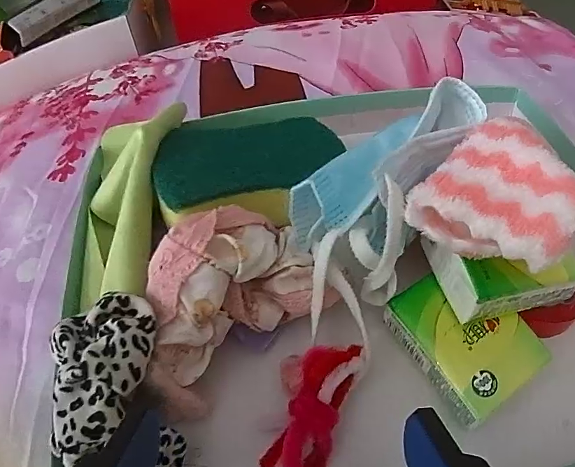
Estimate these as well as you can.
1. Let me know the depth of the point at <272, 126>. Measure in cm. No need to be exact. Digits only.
24
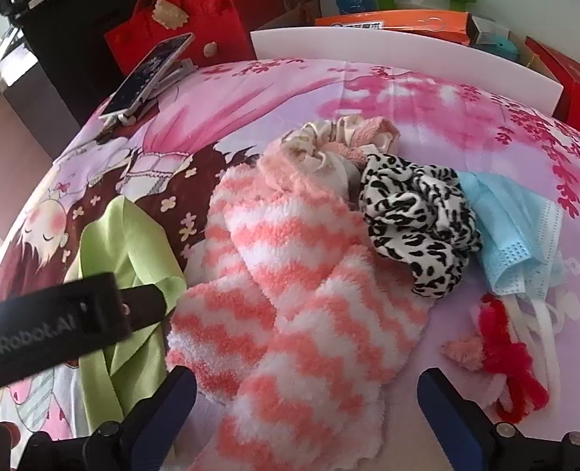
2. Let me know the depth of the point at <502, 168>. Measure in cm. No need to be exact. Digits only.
17
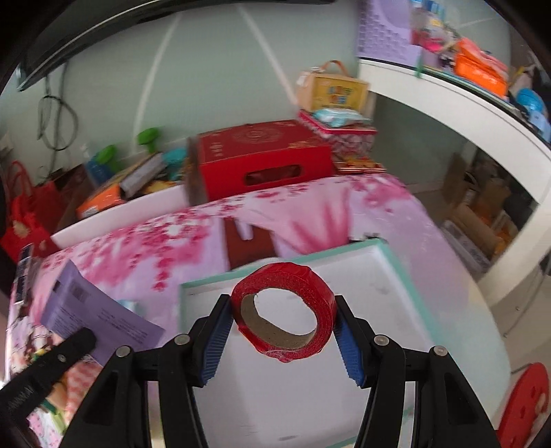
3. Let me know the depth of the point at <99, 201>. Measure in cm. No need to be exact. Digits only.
35
